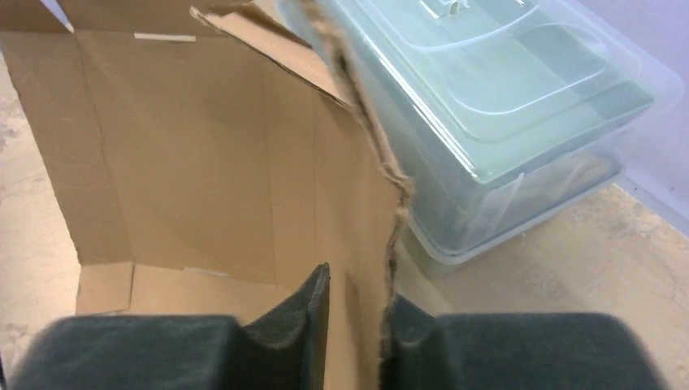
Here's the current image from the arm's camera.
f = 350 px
distance from camera to pixel (196, 106): 27.5 centimetres
estimated depth of pixel (58, 67): 27.1 centimetres
farther from camera (pixel (600, 80) vs pixel (470, 295)): pixel (470, 295)
